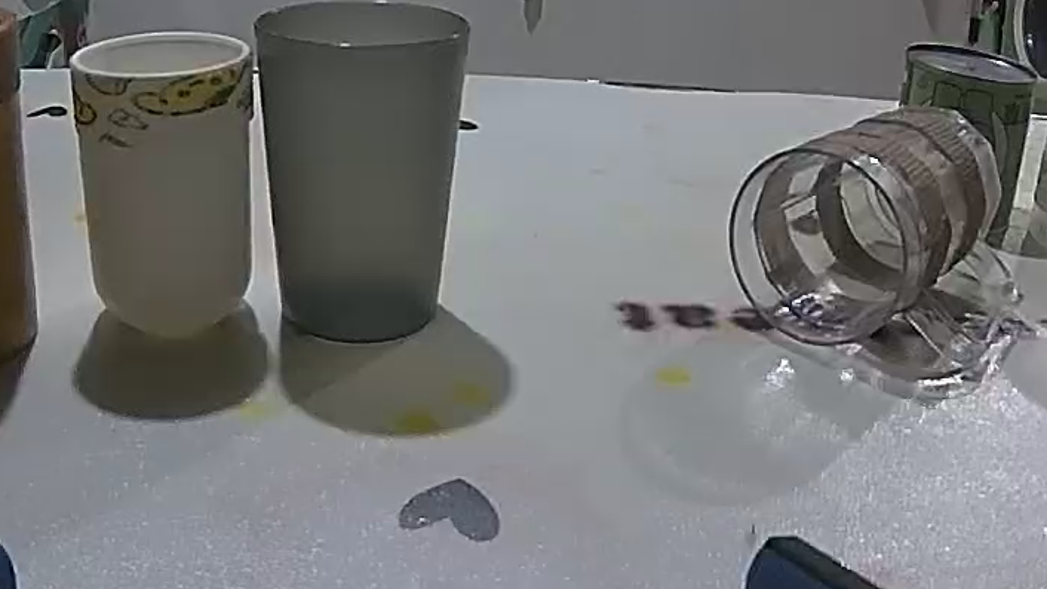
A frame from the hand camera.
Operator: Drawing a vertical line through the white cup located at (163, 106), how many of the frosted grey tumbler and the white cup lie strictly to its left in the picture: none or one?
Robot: none
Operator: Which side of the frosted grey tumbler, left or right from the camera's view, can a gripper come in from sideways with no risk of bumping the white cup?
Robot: right
